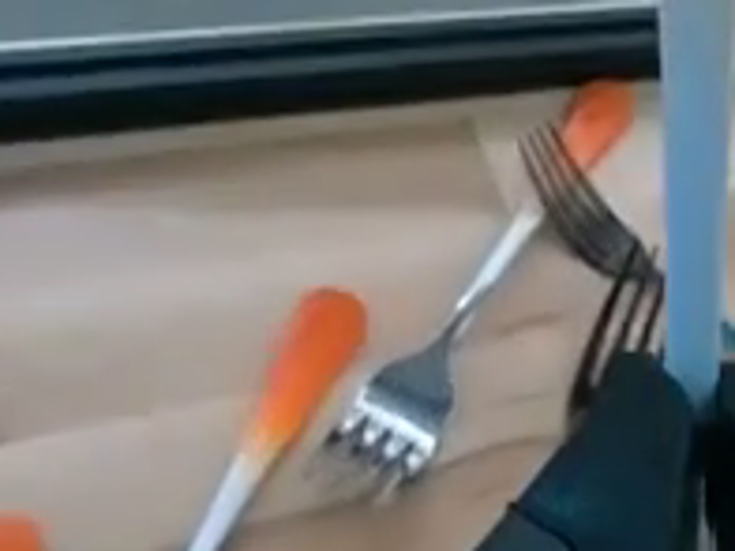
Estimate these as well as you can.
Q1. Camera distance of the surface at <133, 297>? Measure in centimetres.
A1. 35.1

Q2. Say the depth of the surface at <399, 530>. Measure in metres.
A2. 0.321

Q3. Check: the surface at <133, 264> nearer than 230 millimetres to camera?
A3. No

